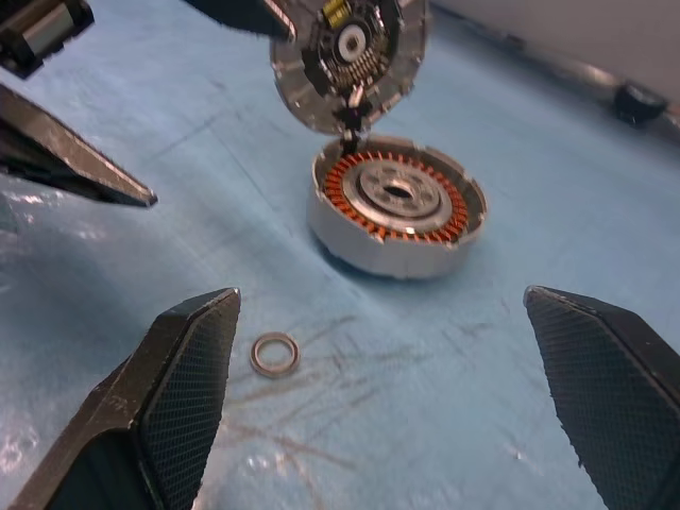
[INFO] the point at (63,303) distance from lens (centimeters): 17.7
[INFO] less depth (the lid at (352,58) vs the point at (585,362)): point at (585,362)
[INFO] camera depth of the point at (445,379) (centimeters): 18.7
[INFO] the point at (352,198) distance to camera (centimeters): 21.5
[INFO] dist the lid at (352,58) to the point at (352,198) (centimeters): 7.2
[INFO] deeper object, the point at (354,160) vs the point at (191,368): point at (354,160)
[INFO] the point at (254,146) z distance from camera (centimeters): 27.8
